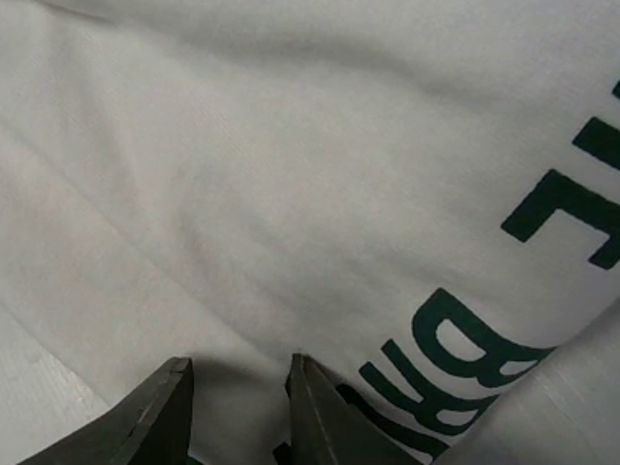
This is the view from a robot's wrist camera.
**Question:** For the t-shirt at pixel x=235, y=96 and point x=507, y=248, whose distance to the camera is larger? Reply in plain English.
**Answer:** The t-shirt at pixel x=235, y=96 is further away.

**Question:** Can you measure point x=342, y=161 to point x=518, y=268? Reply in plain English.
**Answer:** It's about 0.034 metres.

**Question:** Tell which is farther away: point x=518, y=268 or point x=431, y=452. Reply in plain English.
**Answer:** Farther: point x=431, y=452

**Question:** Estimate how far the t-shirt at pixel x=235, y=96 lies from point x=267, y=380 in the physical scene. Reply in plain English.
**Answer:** The distance is about 0.062 metres.

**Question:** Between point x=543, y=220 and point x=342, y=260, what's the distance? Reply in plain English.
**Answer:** Roughly 0.035 metres in a straight line.

